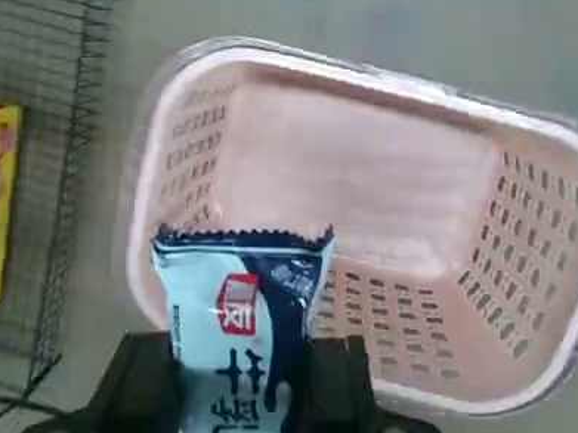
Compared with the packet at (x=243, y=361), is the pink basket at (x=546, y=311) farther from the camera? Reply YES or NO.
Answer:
YES.
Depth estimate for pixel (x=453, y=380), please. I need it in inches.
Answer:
Approximately 15.6 in.
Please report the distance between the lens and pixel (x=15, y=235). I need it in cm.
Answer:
About 54.4 cm.
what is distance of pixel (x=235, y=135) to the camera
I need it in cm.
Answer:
Maybe 49.8 cm.
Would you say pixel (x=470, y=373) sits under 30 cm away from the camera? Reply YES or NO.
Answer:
NO.
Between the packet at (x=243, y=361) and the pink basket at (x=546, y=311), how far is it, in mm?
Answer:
roughly 313 mm
